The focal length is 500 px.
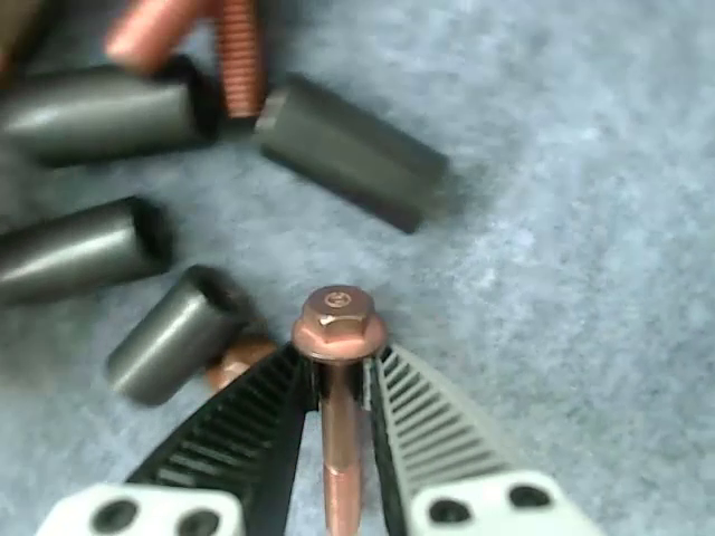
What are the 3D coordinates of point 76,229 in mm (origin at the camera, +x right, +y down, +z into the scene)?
(-57, -8, 104)

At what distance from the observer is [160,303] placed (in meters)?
0.113

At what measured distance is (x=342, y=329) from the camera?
10.5 centimetres

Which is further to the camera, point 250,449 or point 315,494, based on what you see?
point 315,494

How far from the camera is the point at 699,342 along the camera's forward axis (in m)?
0.117

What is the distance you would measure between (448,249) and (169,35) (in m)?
0.068

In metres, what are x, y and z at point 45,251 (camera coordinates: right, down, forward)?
(-0.064, -0.003, 0.104)

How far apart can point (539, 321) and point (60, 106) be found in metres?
0.108

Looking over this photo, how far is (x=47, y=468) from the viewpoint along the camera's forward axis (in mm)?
146

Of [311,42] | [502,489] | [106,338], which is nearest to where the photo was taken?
[502,489]

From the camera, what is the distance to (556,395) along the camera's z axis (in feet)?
0.410

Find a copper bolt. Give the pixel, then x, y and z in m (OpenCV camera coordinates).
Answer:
(339, 326), at (-0.004, 0.012, 0.105)

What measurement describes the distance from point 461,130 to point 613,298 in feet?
0.170

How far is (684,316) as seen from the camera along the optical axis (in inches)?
4.51

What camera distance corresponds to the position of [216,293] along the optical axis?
0.112m

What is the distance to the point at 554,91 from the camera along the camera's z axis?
0.098 meters

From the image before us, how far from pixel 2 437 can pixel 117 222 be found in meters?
0.087

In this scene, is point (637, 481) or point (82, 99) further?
point (637, 481)
